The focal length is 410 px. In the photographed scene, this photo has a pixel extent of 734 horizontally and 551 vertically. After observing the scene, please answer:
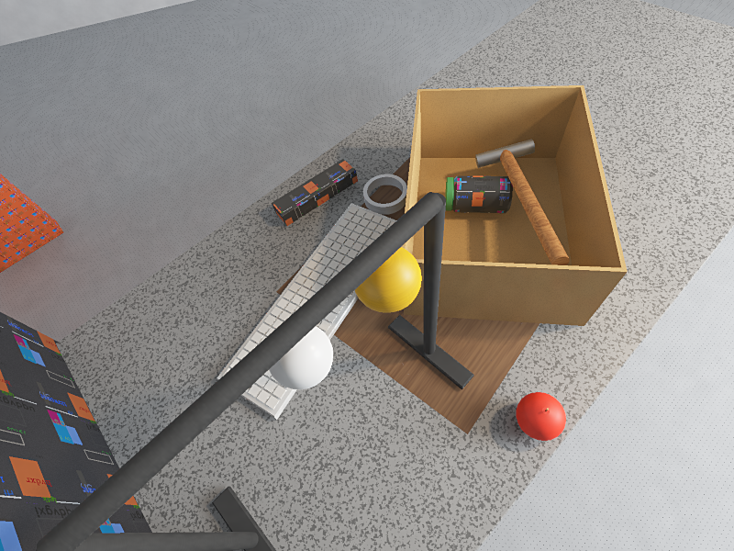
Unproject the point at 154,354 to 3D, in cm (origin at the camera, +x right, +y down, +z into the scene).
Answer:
(-38.7, 14.5, 74.6)

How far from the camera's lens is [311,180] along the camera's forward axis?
0.89 metres

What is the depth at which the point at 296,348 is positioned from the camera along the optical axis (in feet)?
1.08

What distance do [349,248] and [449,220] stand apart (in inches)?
8.27

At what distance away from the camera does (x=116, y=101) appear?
2398 mm

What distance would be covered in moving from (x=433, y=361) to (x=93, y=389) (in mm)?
598

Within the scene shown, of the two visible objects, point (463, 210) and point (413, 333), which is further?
point (463, 210)

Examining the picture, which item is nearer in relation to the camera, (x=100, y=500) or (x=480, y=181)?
(x=100, y=500)

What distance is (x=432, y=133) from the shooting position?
869 millimetres

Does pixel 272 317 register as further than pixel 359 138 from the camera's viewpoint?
No

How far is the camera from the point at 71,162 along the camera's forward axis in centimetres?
214.6

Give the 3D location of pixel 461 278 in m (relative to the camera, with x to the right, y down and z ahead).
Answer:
(0.140, 0.005, 0.605)

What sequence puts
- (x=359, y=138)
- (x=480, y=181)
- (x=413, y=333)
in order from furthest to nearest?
(x=359, y=138) → (x=480, y=181) → (x=413, y=333)

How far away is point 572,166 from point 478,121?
201 millimetres

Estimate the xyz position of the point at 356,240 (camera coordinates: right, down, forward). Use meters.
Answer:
(-0.021, -0.070, 0.812)

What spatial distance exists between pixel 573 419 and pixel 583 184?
0.39 m

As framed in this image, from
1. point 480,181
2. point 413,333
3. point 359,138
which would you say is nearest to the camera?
point 413,333

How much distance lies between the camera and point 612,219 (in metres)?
0.58

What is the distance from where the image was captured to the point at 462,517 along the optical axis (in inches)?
22.08

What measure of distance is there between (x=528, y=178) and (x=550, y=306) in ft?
1.11

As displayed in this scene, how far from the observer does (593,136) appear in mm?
674

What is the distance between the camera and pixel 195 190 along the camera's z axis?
6.316 feet

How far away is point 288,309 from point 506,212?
468 mm
